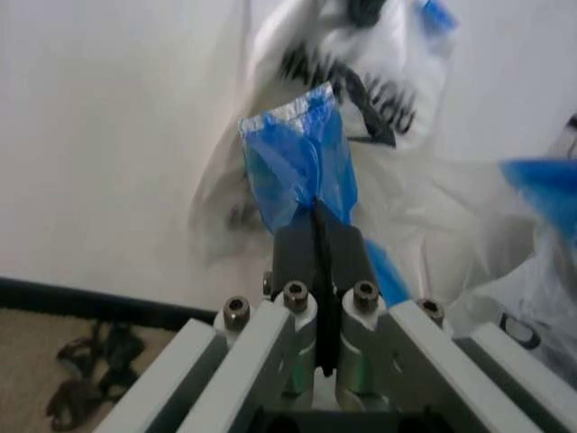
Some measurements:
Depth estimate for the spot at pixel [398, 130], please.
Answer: I'd say 43.1 cm.
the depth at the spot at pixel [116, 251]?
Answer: 48.5 cm.
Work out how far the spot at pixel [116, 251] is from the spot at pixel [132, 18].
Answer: Around 27.4 cm, point to point.
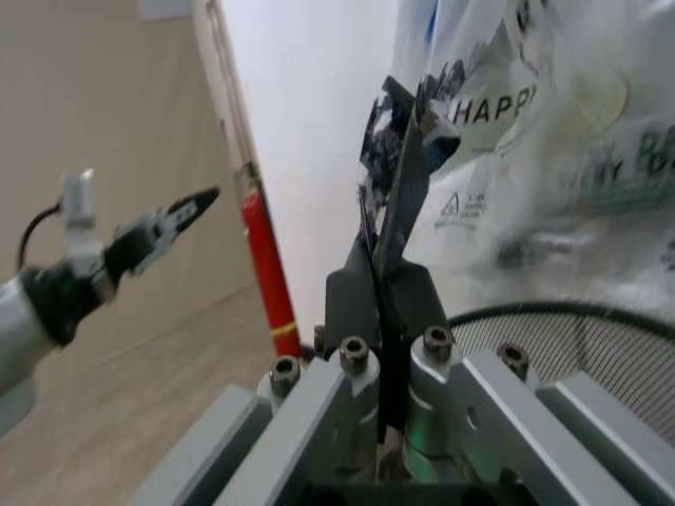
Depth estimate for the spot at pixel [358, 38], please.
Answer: I'd say 59.7 cm.
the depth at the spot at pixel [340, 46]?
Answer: 63.5 cm.
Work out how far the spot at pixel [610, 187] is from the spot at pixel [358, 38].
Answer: Around 42.1 cm, point to point.
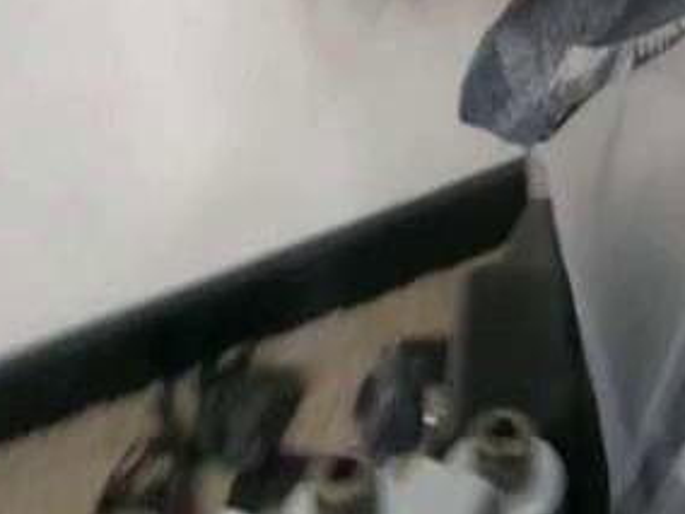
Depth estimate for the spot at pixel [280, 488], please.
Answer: I'd say 46.8 cm.
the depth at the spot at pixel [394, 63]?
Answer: 44.8 cm.
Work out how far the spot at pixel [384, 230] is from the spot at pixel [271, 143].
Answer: Around 8.6 cm, point to point.
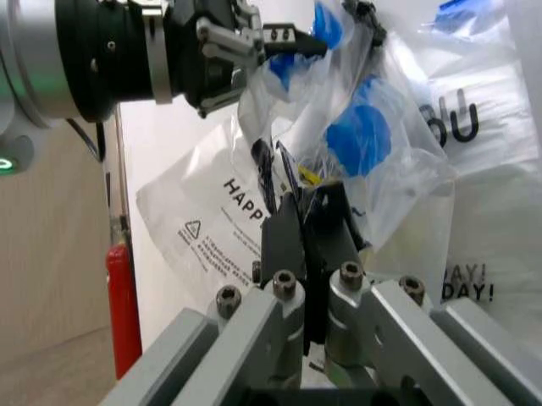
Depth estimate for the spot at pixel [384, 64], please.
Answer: I'd say 36.3 cm.
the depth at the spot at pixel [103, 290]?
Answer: 185.7 cm.
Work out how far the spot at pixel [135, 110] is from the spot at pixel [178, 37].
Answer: Around 74.4 cm, point to point.
